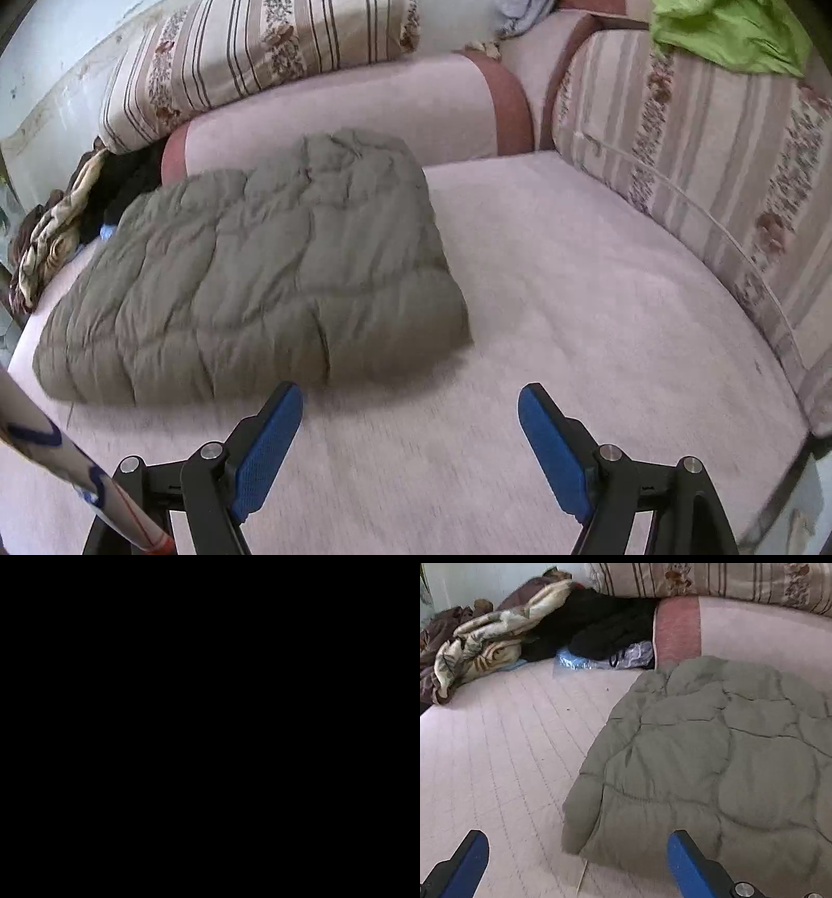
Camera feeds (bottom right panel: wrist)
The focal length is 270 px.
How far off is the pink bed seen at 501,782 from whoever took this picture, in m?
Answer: 0.36 metres
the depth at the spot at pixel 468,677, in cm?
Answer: 63 centimetres
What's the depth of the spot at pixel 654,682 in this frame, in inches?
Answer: 16 inches
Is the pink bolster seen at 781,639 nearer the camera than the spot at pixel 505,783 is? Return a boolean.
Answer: False
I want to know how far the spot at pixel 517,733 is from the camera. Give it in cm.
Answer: 45 centimetres
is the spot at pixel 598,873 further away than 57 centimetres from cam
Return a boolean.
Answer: False
